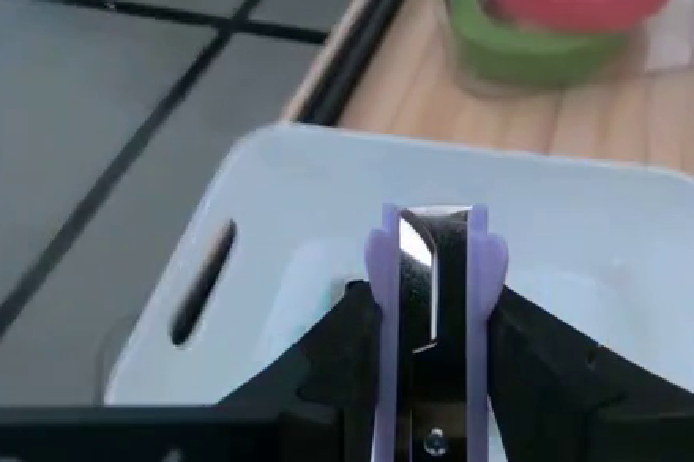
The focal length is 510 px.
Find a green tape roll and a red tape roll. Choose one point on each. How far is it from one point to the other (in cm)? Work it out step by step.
Green tape roll: at (516, 55), depth: about 31.2 cm
Red tape roll: at (604, 3), depth: about 29.5 cm
Offset across the image: about 5.4 cm
Depth offset = 31.2 - 29.5 = 1.7 cm
Distance = sqrt(offset across the image^2 + depth offset^2) = sqrt(5.4^2 + 1.7^2) = 5.7 cm
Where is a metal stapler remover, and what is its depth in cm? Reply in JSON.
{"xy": [436, 357], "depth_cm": 9.4}
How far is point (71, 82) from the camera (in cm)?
175.4
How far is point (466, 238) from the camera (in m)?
0.097
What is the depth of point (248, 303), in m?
0.235
